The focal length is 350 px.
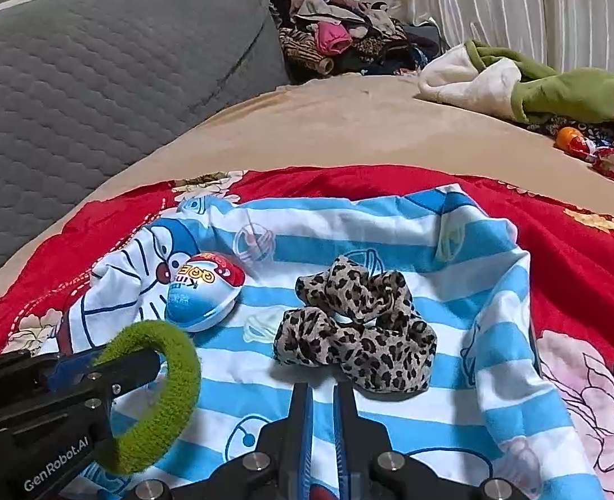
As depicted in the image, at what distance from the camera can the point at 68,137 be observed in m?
0.63

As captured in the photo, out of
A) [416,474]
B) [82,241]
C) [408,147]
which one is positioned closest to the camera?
[416,474]

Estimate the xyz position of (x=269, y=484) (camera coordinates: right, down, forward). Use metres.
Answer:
(-0.010, 0.056, 0.069)

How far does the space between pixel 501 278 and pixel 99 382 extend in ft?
0.71

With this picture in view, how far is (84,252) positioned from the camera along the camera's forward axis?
372mm

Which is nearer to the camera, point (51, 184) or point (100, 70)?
point (51, 184)

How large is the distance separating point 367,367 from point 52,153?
31.01 inches

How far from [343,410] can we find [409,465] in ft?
0.11

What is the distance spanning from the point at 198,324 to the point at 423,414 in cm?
15.5

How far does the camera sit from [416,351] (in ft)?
0.59

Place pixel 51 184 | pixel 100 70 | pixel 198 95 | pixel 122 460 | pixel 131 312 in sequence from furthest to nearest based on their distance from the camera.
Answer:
pixel 198 95 → pixel 100 70 → pixel 51 184 → pixel 131 312 → pixel 122 460

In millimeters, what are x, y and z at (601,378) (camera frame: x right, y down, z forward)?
(181, 70, 143)

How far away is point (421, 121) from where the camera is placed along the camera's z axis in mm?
651

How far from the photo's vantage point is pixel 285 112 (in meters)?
0.85

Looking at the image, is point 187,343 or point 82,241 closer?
point 187,343

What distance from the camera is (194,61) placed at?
97.4cm

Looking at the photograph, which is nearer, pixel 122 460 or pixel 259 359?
pixel 122 460

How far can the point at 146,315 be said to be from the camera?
26.5 cm

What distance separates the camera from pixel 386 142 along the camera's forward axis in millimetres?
548

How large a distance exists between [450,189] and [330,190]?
0.476 ft

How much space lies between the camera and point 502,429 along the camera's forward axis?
118 millimetres

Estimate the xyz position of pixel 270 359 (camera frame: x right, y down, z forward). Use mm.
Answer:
(-23, 68, 207)

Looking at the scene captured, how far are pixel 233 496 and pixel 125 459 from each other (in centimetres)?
7.8
